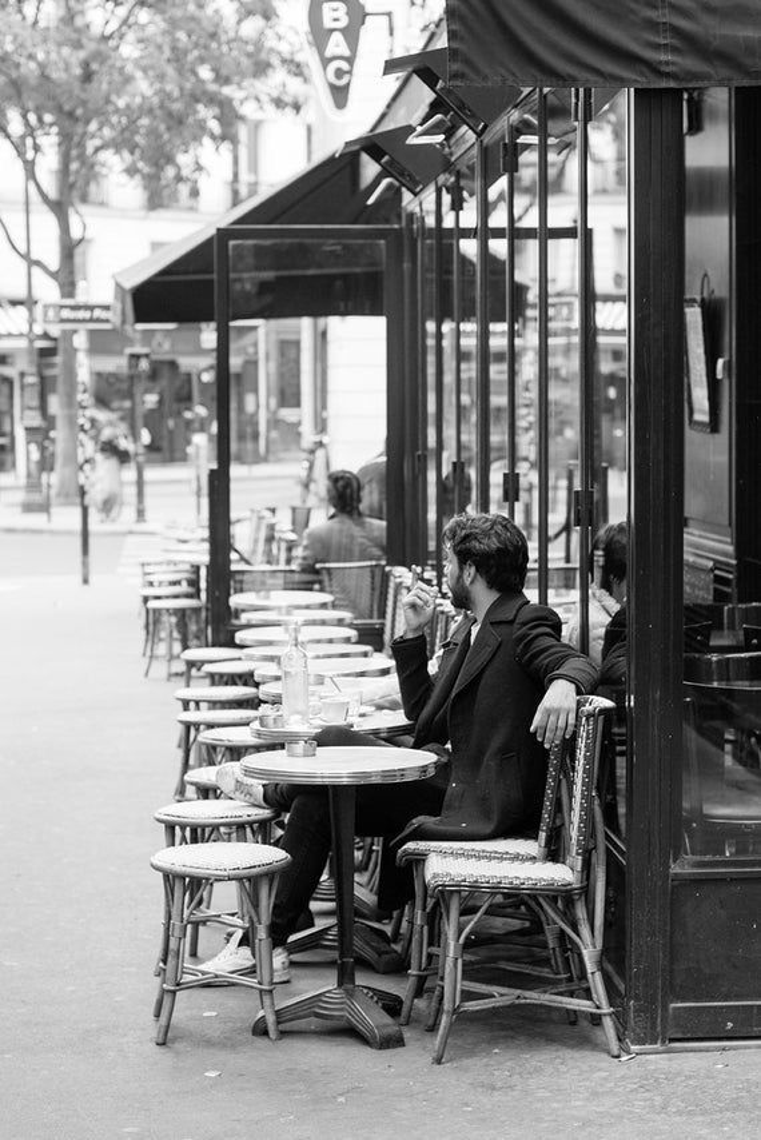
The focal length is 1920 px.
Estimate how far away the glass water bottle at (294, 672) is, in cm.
642.2
